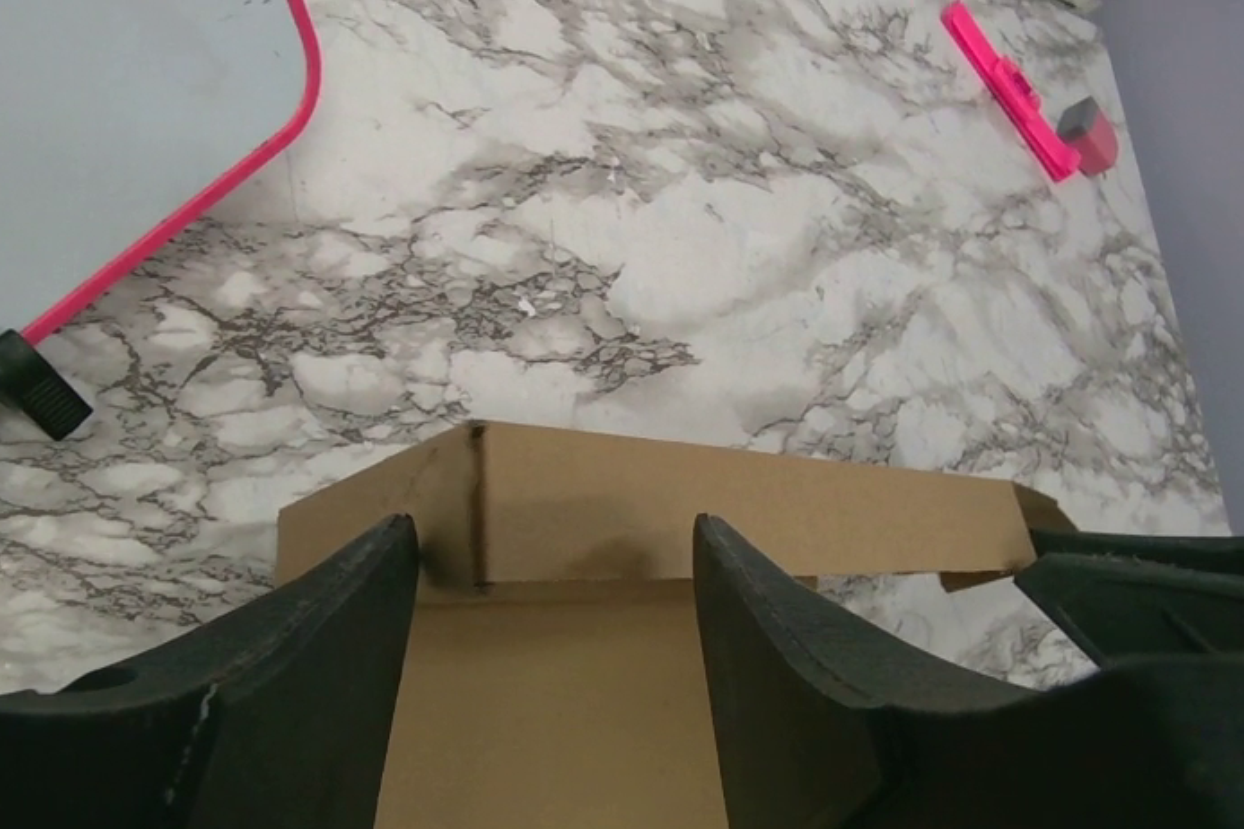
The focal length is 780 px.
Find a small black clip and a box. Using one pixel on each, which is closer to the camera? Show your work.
Small black clip: pixel (31, 388), depth ≈ 20.4 cm
Box: pixel (553, 738), depth ≈ 28.3 cm
Compare the depths: 20.4 < 28.3
Closer to the camera: small black clip
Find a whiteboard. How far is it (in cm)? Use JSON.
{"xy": [47, 119], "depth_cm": 19.3}
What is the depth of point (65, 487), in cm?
23.1
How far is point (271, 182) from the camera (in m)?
0.282
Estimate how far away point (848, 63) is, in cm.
48.8
